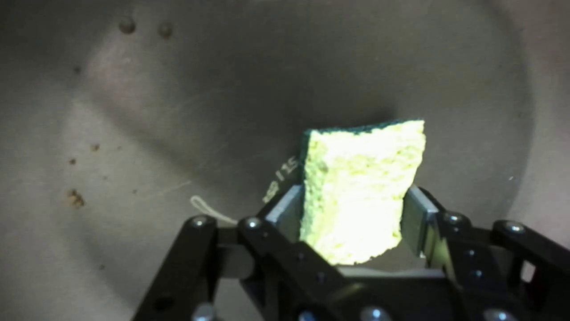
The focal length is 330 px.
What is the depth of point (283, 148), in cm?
15.0
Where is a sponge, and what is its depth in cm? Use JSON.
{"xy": [361, 178], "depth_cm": 13.8}
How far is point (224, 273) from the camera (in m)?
0.096
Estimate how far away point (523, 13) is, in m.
0.140
